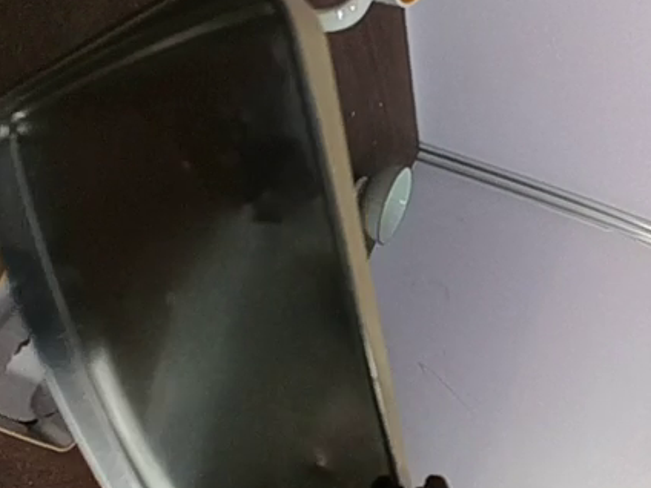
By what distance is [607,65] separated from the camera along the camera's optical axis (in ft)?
1.90

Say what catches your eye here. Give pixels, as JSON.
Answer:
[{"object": "small pale bowl", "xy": [389, 201]}]

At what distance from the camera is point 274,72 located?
0.07 metres

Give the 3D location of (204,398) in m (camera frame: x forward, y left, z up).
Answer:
(0.112, 0.028, -0.034)

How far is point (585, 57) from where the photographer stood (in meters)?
0.59

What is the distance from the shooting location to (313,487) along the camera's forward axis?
0.347 feet

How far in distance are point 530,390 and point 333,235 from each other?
0.84 metres

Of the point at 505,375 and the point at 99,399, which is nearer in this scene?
the point at 99,399

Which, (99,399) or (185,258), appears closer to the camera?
(185,258)

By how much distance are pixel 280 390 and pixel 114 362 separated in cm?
5.3

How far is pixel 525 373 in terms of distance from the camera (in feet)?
2.69

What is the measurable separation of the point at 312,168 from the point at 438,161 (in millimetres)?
947

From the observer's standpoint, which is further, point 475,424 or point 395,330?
point 395,330

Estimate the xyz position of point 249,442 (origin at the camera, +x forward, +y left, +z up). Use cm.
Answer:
(11.0, 1.8, -4.4)

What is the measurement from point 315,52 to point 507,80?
723 mm

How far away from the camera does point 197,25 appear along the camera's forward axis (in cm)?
7.8

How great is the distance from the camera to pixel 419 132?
956 millimetres

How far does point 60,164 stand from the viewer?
110 mm
